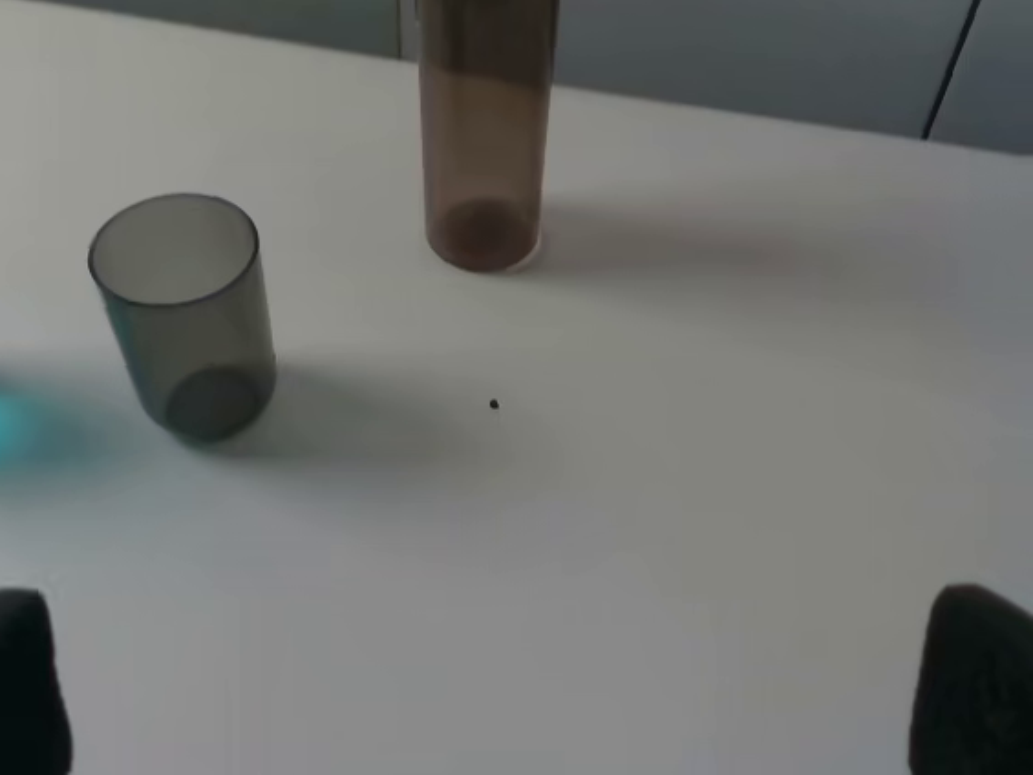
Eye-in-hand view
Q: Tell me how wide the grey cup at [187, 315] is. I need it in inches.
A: 2.2 inches
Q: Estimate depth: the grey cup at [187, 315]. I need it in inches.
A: 15.6 inches
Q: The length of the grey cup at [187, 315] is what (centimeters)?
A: 9.8 centimeters
